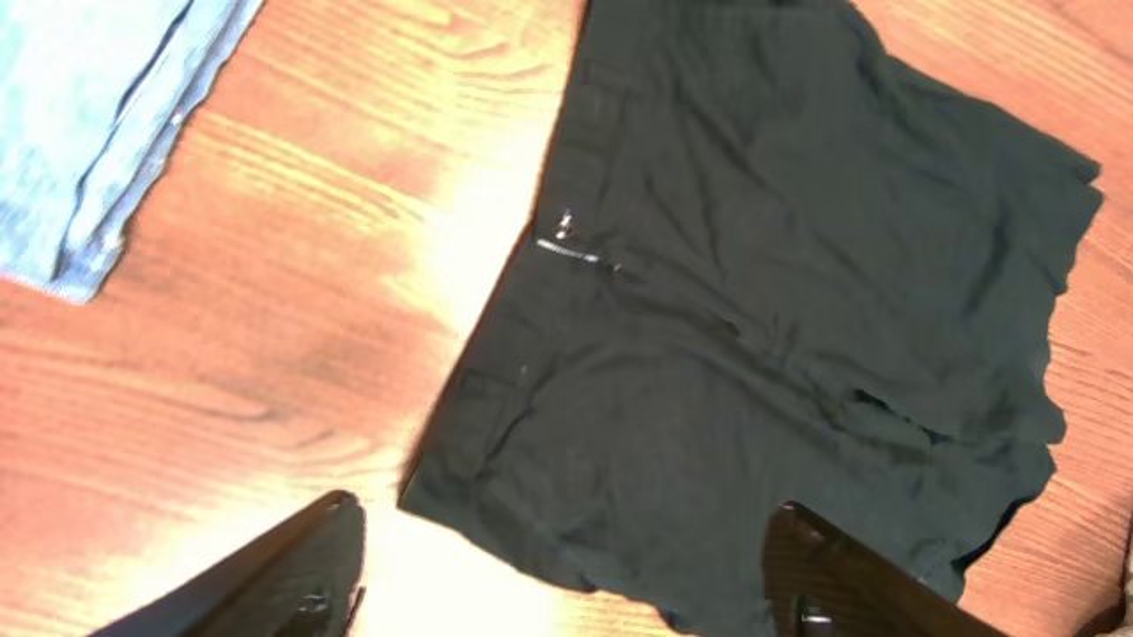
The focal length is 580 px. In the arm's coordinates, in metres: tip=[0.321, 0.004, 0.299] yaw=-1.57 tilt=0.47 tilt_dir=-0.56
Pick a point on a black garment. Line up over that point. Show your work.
Black garment: pixel (756, 344)
Spot straight below the gripper: (449, 338)
Offset right in the picture ≈ 0.234 m
Offset up in the picture ≈ -0.007 m
Picture right, in the arm's axes = (cos(yaw), sin(yaw)) = (cos(-1.57), sin(-1.57)) = (0.001, -1.000)
Picture up, in the arm's axes = (-sin(yaw), cos(yaw)) = (1.000, 0.001)
Move = offset right · picture right + offset up · picture up = 0.234 · (0.001, -1.000) + (-0.007) · (1.000, 0.001) = (-0.007, -0.234) m
Goal = tip + move = (0.321, 0.004) + (-0.007, -0.234) = (0.314, -0.230) m
Length of the move = √((-0.007)² + (-0.234)²) = 0.234 m
Already lined up (within 0.02 m)? 0.234 ≥ 0.02, so no
